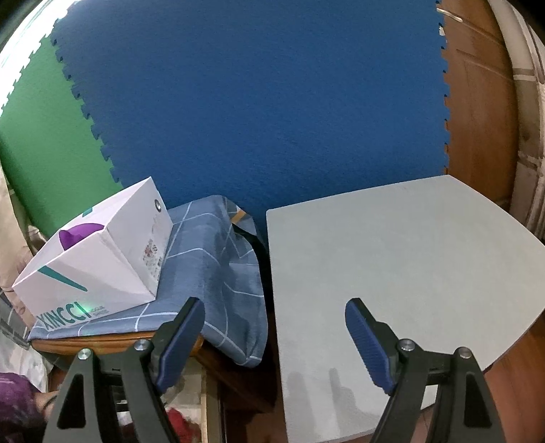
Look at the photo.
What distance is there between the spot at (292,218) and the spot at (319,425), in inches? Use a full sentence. Measured point to point, the spot at (292,218) and the spot at (319,425) are 12.8 inches apart.
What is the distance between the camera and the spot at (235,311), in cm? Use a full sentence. In this image, the depth of the spot at (235,311) is roughly 30.9 centimeters.
